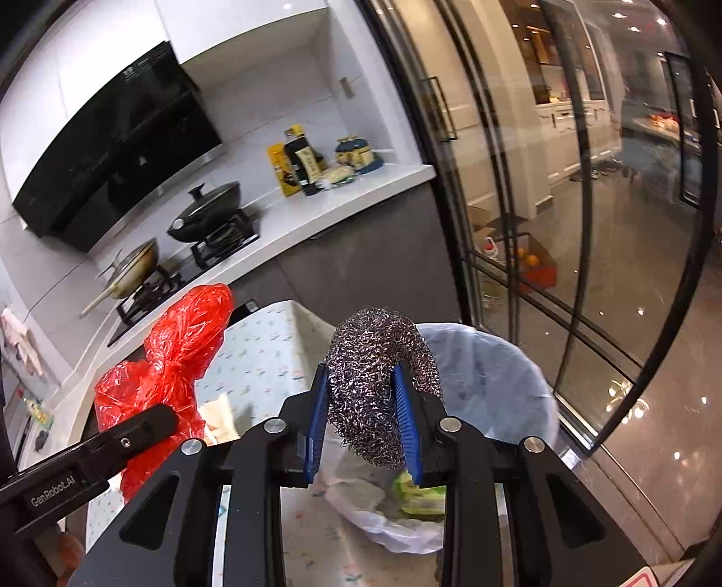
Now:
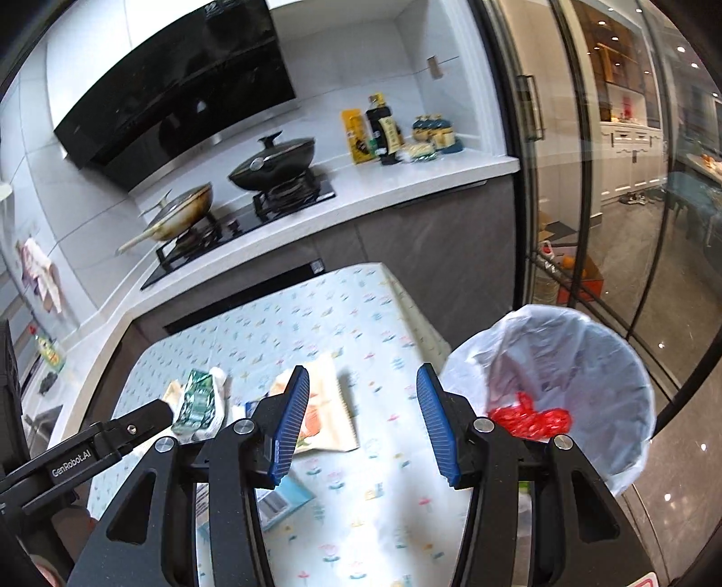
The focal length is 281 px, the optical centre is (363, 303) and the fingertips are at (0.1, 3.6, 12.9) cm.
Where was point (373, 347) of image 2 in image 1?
[271, 382]
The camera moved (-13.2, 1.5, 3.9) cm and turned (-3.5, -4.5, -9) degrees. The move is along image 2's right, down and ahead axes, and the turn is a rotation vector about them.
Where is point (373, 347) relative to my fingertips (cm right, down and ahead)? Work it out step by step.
Match in image 1: (271, 382)
Lens distortion: too large to triangulate
Depth by eye ~ 36.5 cm
Right of the camera = (x - centre x) * depth / focal length = (373 - 363) * 36.5 / 281 = 1.3 cm
Down from the camera = (y - centre y) * depth / focal length = (347 - 303) * 36.5 / 281 = 5.7 cm
Offset = (right, down, depth) - fingertips = (1.3, 5.7, 36.5) - (0.1, 3.6, 12.9) = (1.2, 2.1, 23.6) cm
Between the fingers? no
